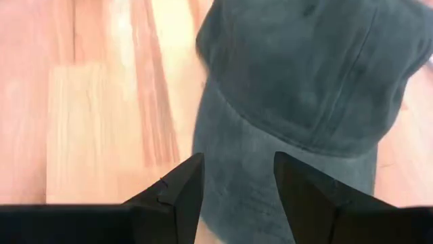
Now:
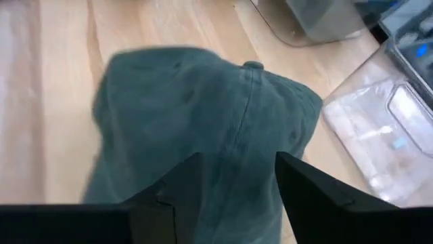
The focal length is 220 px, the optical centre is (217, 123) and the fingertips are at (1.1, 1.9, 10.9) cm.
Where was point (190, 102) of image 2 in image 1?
[312, 14]
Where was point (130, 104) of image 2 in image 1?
[250, 22]
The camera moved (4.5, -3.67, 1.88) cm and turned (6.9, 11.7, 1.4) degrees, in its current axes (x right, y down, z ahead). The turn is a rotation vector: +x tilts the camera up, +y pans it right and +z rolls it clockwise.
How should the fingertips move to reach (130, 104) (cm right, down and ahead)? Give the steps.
Same point in image 1: (250, 22)
Lens distortion: small
Corrected for the turn = (250, 22) rotated by (-6.9, -11.7, -1.4) degrees = (202, 53)
Parallax in x = 202 − 130 = 72 px
Pixels from centre = 202 − 217 = -15 px
Depth = (focal length × move right − pixels from centre × move ahead) / parallax = (220 × 4.5 − (-15) × 1.88) / 72 = (990 − (-28.2)) / 72 = 1018.2 / 72 = 14.1 cm
Right of the camera = (x − centre x) × depth / focal length = (130 − 217) × 14.1 / 220 = -5.6 cm
Down from the camera = (y − centre y) × depth / focal length = (104 − 123) × 14.1 / 220 = -1.2 cm
From the fingertips = (right, down, depth) − fingertips = (-5.6, -1.2, 14.1) − (1.1, 1.9, 10.9) = (-6.7, -3.1, 3.2) cm
Between the fingers? no
